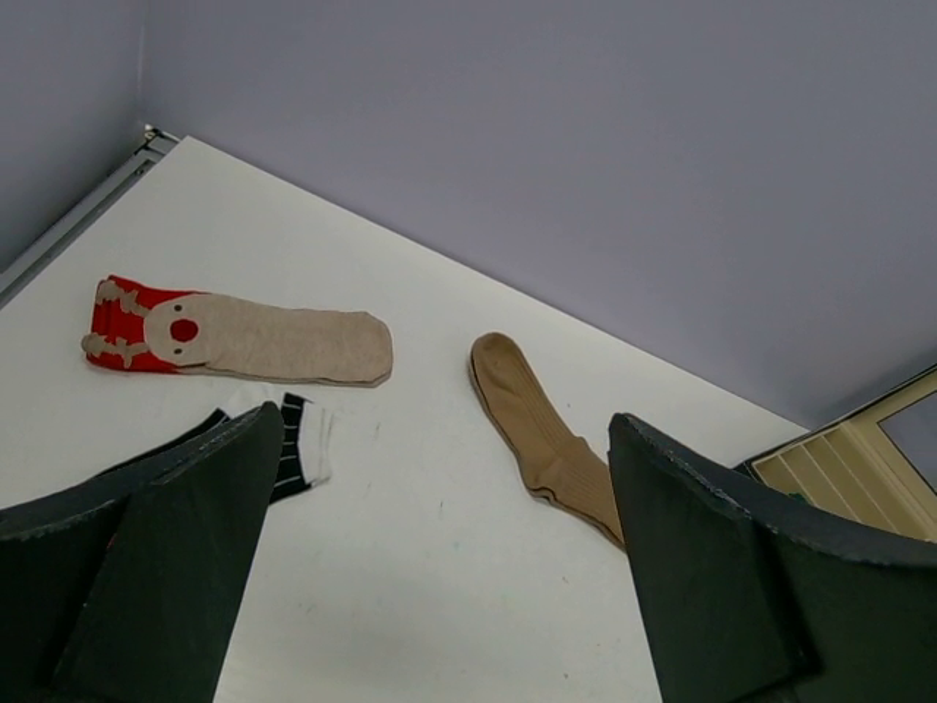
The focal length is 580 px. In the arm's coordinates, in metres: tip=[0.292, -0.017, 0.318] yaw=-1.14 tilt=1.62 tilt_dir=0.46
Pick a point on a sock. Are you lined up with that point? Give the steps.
Sock: at (157, 330)
Where the gripper would land if it went straight down: (243, 681)
Offset right in the picture ≈ -0.134 m
Offset up in the picture ≈ 0.231 m
Picture right, in the arm's axes = (cos(yaw), sin(yaw)) = (cos(-1.14), sin(-1.14)) = (0.418, -0.909)
Picture up, in the arm's axes = (-sin(yaw), cos(yaw)) = (0.909, 0.418)
Move = offset right × picture right + offset up × picture up = -0.134 × (0.418, -0.909) + 0.231 × (0.909, 0.418) = (0.154, 0.218) m
Goal = tip + move = (0.292, -0.017) + (0.154, 0.218) = (0.446, 0.201) m
Length of the move = √(0.154² + 0.218²) = 0.267 m
Lined up (within 0.02 m)? 0.267 ≥ 0.02, so no
